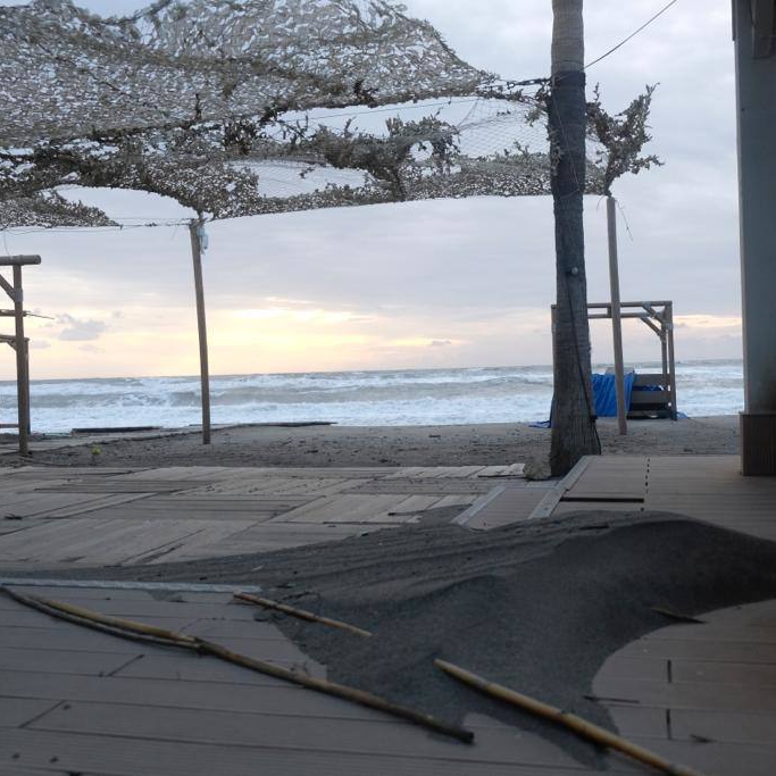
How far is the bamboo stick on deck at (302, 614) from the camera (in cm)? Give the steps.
Endpoints: (233, 594), (372, 634)
True size ≈ 38.9 cm
Size in pixels = √((372 - 233)² + (634 - 594)²) = 145 px
Focal length ≈ 910 px
Distance = focal length × true size / size in pixels = 910 × 38.9 / 145 = 244.1 cm
